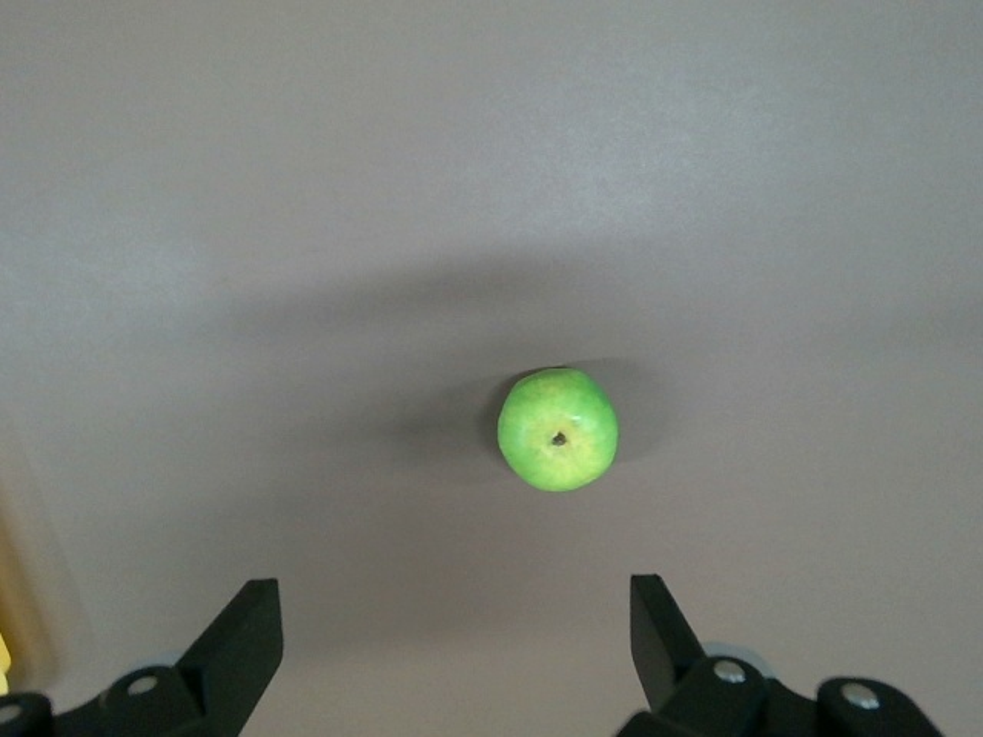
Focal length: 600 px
A gripper closing on the green apple at pixel [558, 421] needs an opening of about 7 centimetres.
